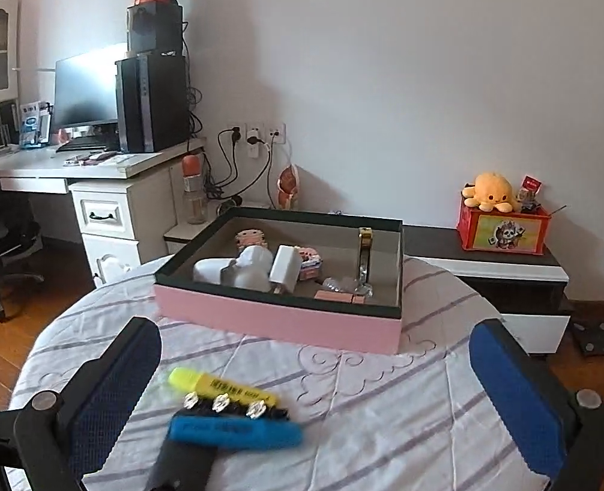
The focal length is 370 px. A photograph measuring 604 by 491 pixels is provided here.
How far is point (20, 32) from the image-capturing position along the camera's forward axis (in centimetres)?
157.2

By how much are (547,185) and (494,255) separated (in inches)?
16.73

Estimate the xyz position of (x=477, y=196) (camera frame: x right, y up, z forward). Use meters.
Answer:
(0.621, 0.167, 1.201)

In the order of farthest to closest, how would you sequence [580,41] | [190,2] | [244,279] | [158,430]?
[190,2]
[580,41]
[244,279]
[158,430]

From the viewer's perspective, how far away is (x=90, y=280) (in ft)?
5.87

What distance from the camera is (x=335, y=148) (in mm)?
1438

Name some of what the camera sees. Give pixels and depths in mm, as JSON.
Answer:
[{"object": "orange toy box", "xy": [503, 226], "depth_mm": 1181}, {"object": "yellow highlighter", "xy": [217, 386], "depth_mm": 313}, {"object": "blue highlighter", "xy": [235, 432], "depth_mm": 261}]

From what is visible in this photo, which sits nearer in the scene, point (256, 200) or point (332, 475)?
point (332, 475)

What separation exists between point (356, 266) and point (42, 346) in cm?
43.6

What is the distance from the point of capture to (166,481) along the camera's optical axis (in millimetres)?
217

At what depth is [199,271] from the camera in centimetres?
44.3

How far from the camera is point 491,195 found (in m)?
1.16

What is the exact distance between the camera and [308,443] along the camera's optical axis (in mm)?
271

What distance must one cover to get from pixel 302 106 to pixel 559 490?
4.866 feet

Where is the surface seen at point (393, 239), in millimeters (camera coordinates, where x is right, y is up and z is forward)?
(141, 8, 560)

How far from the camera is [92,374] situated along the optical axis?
0.07 meters

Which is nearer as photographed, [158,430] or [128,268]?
[158,430]

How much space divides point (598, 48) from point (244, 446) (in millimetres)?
1714
